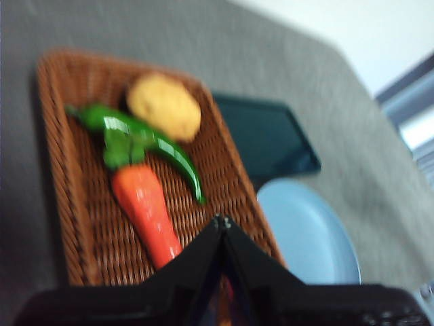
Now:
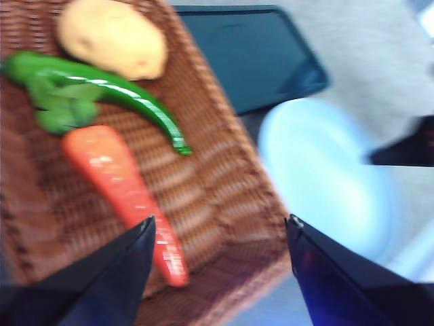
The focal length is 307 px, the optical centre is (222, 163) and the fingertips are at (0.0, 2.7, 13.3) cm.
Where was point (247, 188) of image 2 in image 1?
[253, 235]
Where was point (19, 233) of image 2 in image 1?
[81, 235]
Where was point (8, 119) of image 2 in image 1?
[76, 153]
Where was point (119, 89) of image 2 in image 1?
[163, 143]
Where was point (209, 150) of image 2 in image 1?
[224, 201]
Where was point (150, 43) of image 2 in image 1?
[192, 115]
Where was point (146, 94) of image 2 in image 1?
[182, 151]
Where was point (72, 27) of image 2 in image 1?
[140, 95]
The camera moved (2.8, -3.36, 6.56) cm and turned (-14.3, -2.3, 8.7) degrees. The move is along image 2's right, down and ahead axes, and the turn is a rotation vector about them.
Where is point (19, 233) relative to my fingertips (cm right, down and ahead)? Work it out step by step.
Match in image 1: (81, 235)
Lens distortion: small
Without the rotation = (81, 235) rotated by (14.3, 2.3, -8.7) degrees = (106, 175)
Shift in x = 106 - 19 = 87 px
Pixels from centre = 106 - 222 = -116 px
Depth = (focal length · move right - pixels from centre · move ahead) / shift = (307 · 2.8 - (-116) · 6.56) / 87 = (859.6 - (-760.96)) / 87 = 1620.56 / 87 = 18.6 cm
Right of the camera = (x - centre x) · depth / focal length = (19 - 222) · 18.6 / 307 = -12.3 cm
Down from the camera = (y - centre y) · depth / focal length = (233 - 163) · 18.6 / 307 = 4.2 cm
From the fingertips = (right, down, depth) - fingertips = (-12.3, 4.2, 18.6) - (0.0, 2.7, 13.3) = (-12.3, 1.5, 5.3) cm
Between the fingers? no
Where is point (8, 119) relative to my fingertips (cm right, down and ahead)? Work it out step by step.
Match in image 1: (76, 153)
Lens distortion: small
Without the rotation = (76, 153) rotated by (14.3, 2.3, -8.7) degrees = (81, 97)
Shift in x = 81 - 8 = 73 px
Pixels from centre = 81 - 222 = -141 px
Depth = (focal length · move right - pixels from centre · move ahead) / shift = (307 · 2.8 - (-141) · 6.56) / 73 = (859.6 - (-924.96)) / 73 = 1784.56 / 73 = 24.4 cm
Right of the camera = (x - centre x) · depth / focal length = (8 - 222) · 24.4 / 307 = -17.0 cm
Down from the camera = (y - centre y) · depth / focal length = (119 - 163) · 24.4 / 307 = -3.5 cm
From the fingertips = (right, down, depth) - fingertips = (-17.0, -3.5, 24.4) - (0.0, 2.7, 13.3) = (-17.0, -6.2, 11.1) cm
Between the fingers? no
